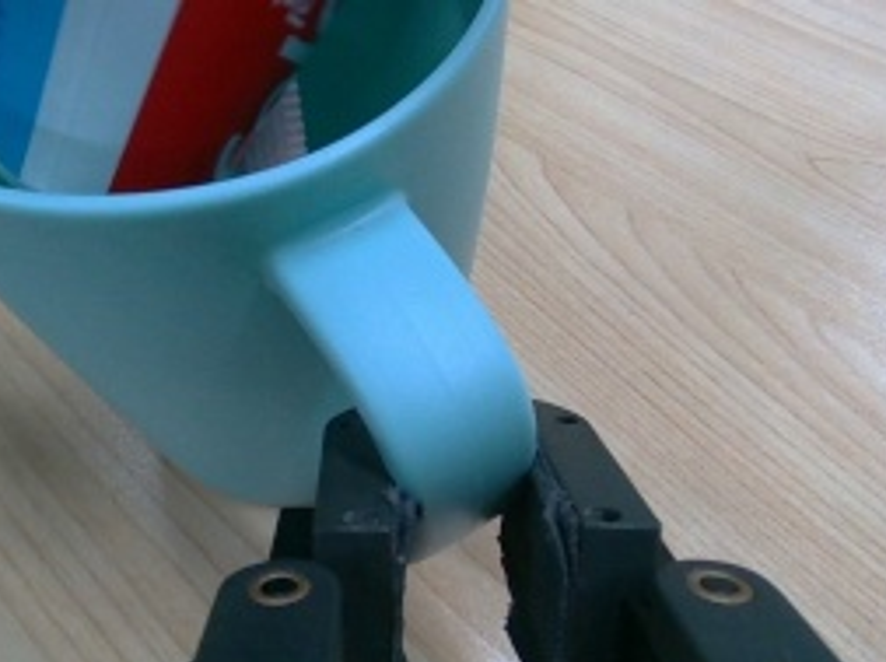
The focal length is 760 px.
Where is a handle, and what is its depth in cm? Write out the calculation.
Pixel: (372, 288)
Edge pixels: (354, 402), (496, 327)
Span in the image = √((496 - 354)² + (402 - 327)²) = 161 px
Real span ≈ 1.5 cm
Depth = focal length · real span / span in the image = 760 · 1.5 / 161 = 7.1 cm
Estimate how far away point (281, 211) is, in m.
0.069
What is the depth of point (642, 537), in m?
0.069
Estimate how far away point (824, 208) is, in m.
0.201
